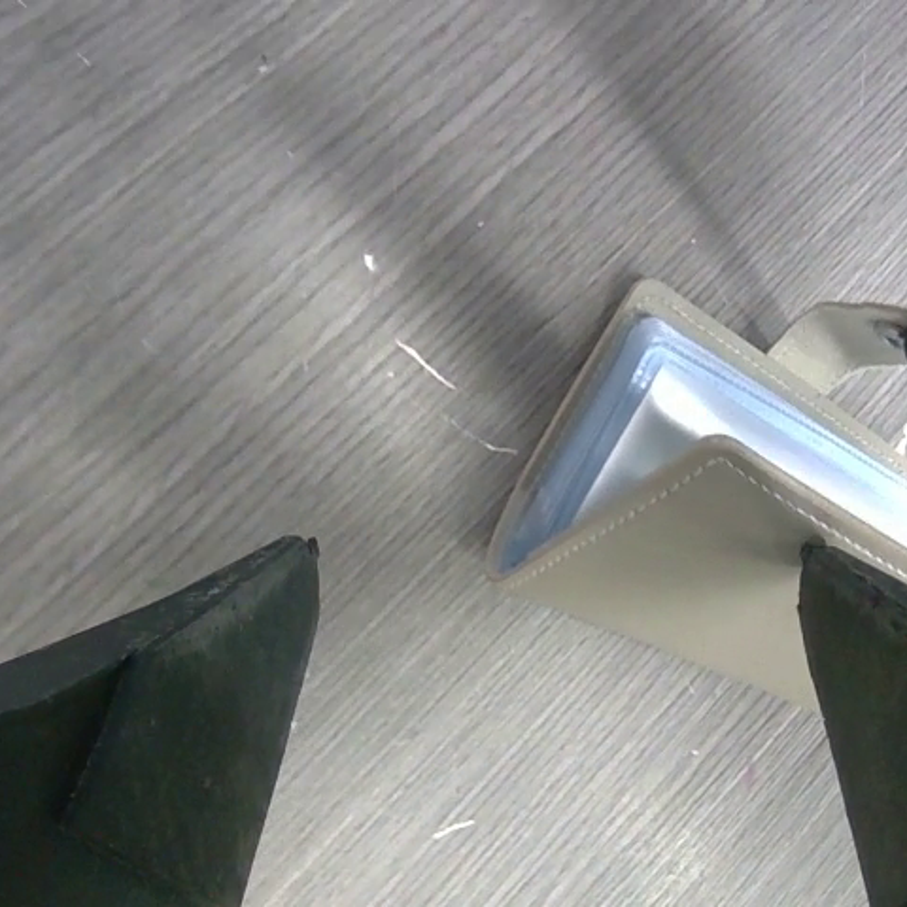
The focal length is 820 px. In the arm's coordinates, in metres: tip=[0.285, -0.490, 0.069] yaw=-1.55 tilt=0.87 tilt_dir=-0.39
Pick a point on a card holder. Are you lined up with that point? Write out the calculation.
Card holder: at (701, 467)
Where the gripper would land if lowered vertically: (474, 517)
Error right in the picture ≈ 0.017 m
Error up in the picture ≈ 0.018 m
Picture right, in the arm's axes = (cos(yaw), sin(yaw)) = (cos(-1.55), sin(-1.55)) = (0.021, -1.000)
Picture up, in the arm's axes = (-sin(yaw), cos(yaw)) = (1.000, 0.021)
Move = error right × picture right + error up × picture up = 0.017 × (0.021, -1.000) + 0.018 × (1.000, 0.021) = (0.018, -0.017) m
Target = tip + move = (0.285, -0.490) + (0.018, -0.017) = (0.303, -0.507) m
Distance to move = √(0.018² + (-0.017)²) = 0.025 m
Lined up (within 0.02 m)? 0.025 ≥ 0.02, so no
